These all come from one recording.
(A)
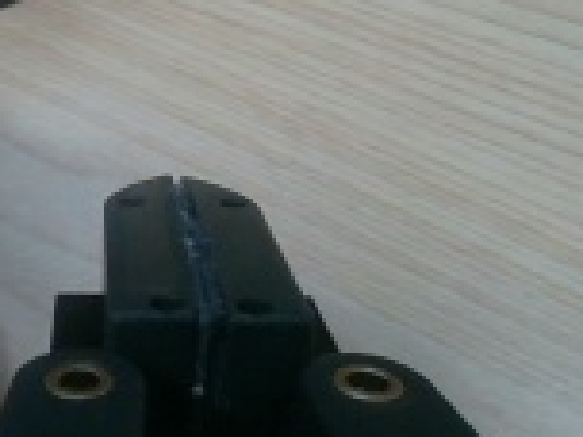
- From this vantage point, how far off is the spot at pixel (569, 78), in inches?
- Roughly 7.0 inches from the viewpoint.
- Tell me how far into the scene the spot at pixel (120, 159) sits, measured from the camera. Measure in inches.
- 6.2 inches.
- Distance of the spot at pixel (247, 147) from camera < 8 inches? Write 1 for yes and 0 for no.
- 1
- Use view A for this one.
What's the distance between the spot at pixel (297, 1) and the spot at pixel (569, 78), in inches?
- Straight line: 2.2 inches.
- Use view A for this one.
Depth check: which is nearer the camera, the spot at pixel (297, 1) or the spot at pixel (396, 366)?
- The spot at pixel (396, 366), by the look of it.
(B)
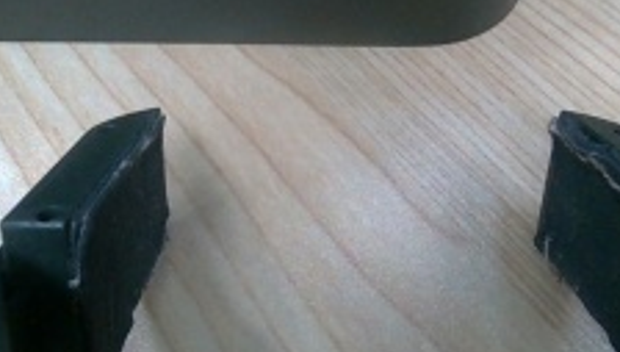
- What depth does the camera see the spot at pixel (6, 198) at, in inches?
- Roughly 4.2 inches.
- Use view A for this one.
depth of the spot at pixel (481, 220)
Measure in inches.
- Its depth is about 6.2 inches.
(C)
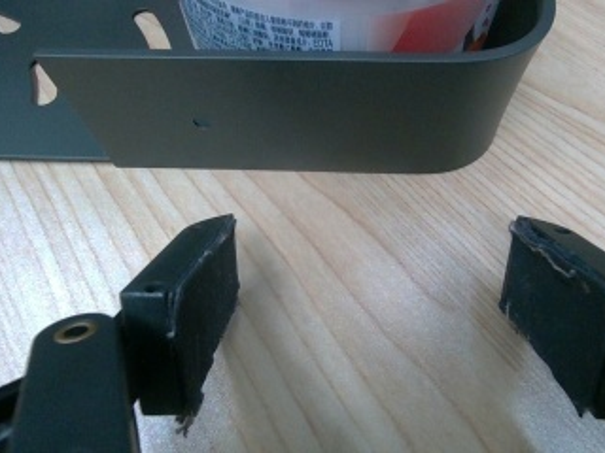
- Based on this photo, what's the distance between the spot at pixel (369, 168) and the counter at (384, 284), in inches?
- About 1.4 inches, straight-line.
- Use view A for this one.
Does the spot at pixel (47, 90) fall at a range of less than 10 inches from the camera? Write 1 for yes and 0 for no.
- 1
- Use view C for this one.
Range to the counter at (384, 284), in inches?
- That's 4.1 inches.
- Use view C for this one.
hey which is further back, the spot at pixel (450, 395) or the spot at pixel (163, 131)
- Probably the spot at pixel (163, 131).
